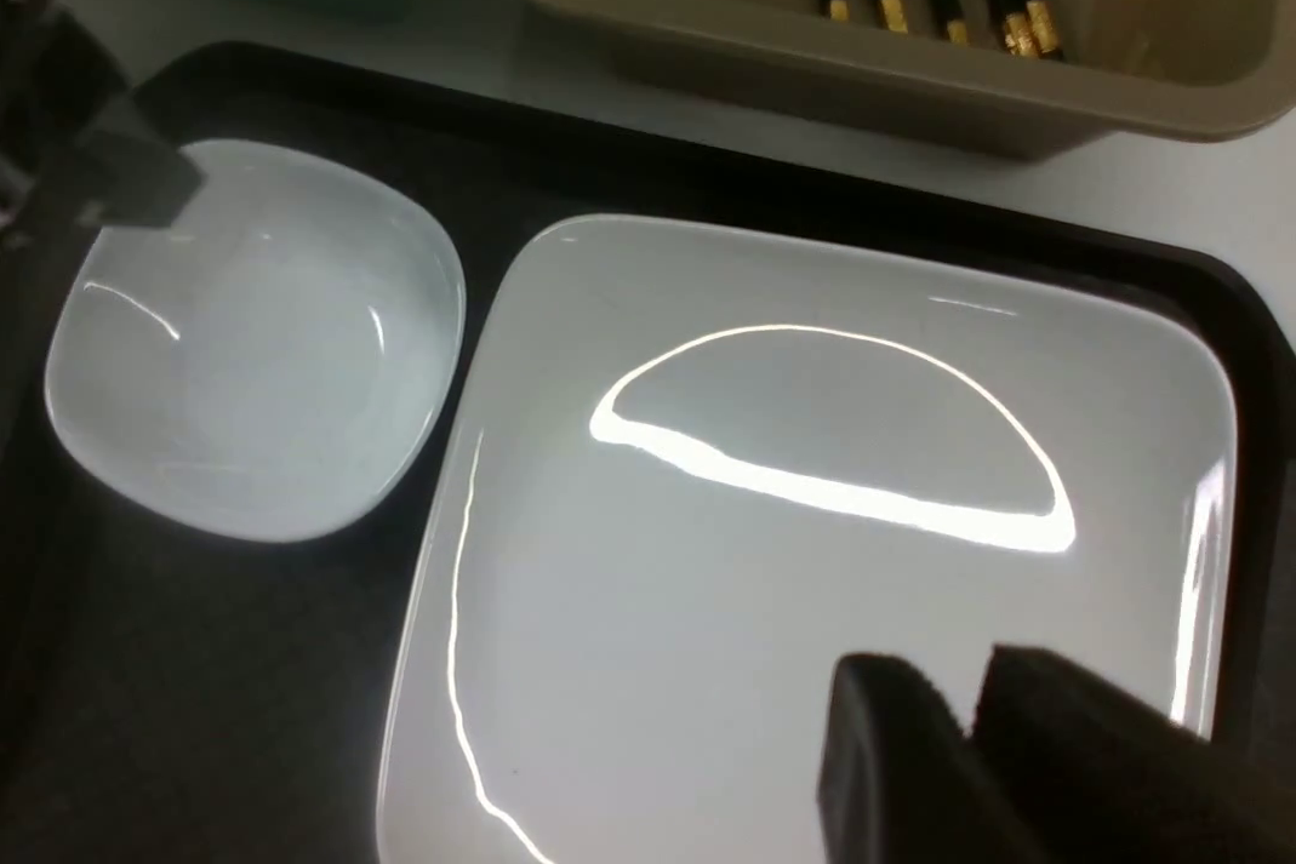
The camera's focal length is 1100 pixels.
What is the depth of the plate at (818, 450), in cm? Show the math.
True span ≈ 25.1 cm
Edges: (428, 532), (1220, 613)
Apparent span = sqrt((1220 - 428)^2 + (613 - 532)^2) = 796 px
Distance from the camera = focal length * true span / apparent span = 1100 * 25.1 / 796 = 34.7 cm
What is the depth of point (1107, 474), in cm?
35.6
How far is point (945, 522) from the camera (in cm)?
35.7
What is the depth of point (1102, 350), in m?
0.36
